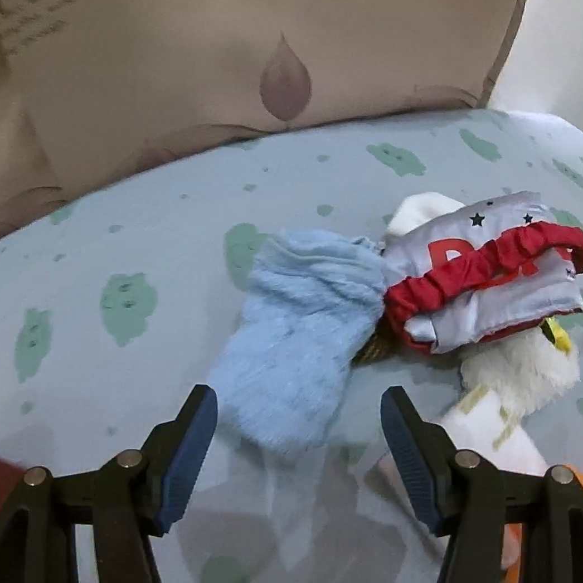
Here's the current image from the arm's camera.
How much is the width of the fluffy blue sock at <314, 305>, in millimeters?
59 mm
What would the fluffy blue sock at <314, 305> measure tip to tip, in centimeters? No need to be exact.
10 cm
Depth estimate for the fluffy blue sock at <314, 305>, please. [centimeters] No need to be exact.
16 cm
